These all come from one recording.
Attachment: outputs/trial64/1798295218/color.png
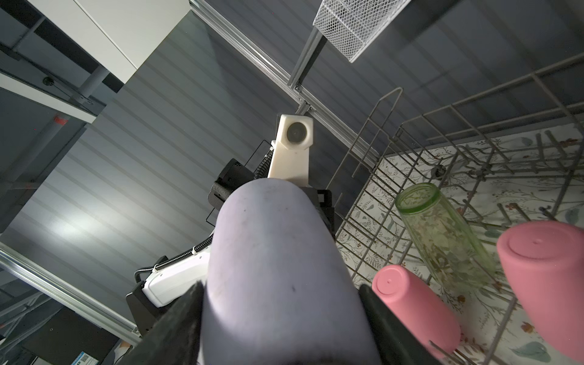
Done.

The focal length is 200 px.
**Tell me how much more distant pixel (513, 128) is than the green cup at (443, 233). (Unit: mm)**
Looks like 146 mm.

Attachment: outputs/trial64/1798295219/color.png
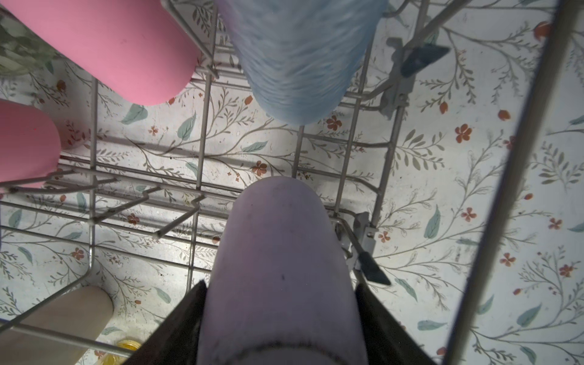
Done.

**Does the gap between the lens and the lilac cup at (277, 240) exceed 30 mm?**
yes

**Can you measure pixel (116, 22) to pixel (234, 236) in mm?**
Straight line: 125 mm.

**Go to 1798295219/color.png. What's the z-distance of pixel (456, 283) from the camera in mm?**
Close to 223 mm.

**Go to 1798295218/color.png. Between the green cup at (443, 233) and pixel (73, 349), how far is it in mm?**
Just about 1125 mm.

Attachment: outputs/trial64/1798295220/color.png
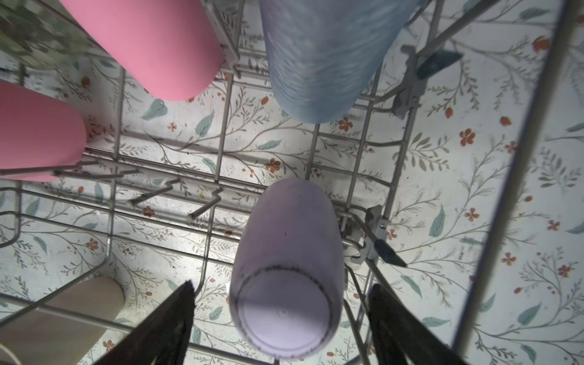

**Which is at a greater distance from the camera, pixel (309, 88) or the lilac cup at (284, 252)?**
Looks like pixel (309, 88).

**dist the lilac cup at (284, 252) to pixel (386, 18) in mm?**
I get 95 mm.

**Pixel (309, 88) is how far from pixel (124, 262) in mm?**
Somewhere around 298 mm.

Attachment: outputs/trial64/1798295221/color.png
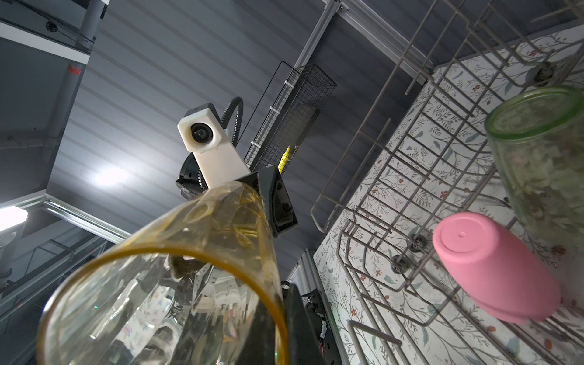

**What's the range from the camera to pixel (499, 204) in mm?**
Approximately 324 mm.

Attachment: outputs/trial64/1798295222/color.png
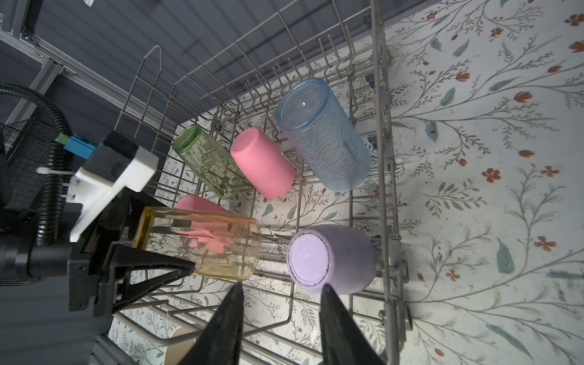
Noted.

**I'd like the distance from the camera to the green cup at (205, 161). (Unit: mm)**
377 mm.

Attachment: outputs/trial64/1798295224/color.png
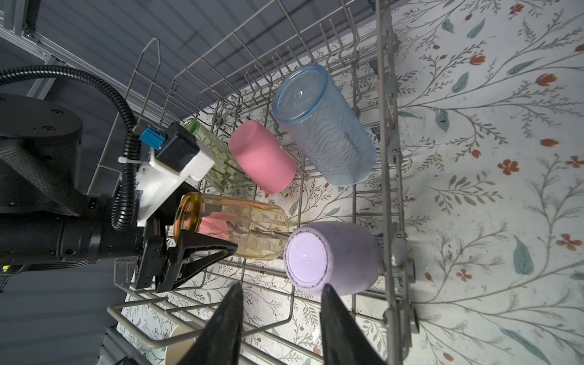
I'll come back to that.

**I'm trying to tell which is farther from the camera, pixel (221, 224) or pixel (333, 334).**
Pixel (221, 224) is deeper.

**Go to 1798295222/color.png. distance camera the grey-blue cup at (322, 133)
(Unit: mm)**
216 mm, roughly.

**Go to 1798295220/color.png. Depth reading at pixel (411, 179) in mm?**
Approximately 226 mm.

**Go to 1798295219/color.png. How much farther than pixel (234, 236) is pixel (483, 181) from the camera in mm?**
115 mm farther.

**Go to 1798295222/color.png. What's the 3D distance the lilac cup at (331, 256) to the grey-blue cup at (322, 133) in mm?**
It comes to 115 mm.

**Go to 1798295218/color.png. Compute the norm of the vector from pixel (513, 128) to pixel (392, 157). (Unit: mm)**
About 352 mm, straight-line.

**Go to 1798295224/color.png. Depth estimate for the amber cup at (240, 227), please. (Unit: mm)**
262 mm from the camera.

